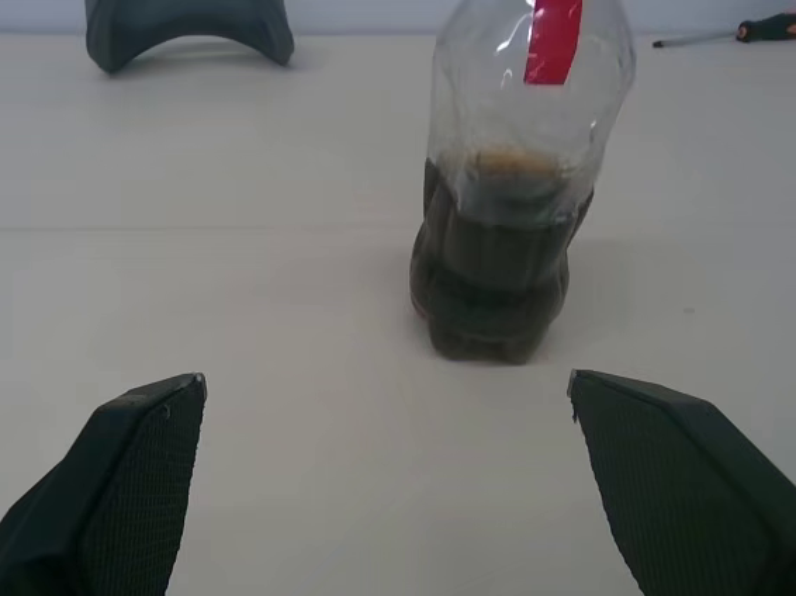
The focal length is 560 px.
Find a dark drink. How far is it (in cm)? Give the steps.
Position in the image: (494, 269)
Opposite edges: (425, 164), (596, 183)
Size in pixels = sqrt((596 - 425)**2 + (183 - 164)**2) = 172 px
Real size ~ 5.9 cm
Distance from the camera = focal length * real size / size in pixels = 560 * 5.9 / 172 = 19.2 cm
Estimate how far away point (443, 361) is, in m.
0.235
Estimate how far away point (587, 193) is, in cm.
18.3
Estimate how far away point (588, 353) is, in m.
0.234
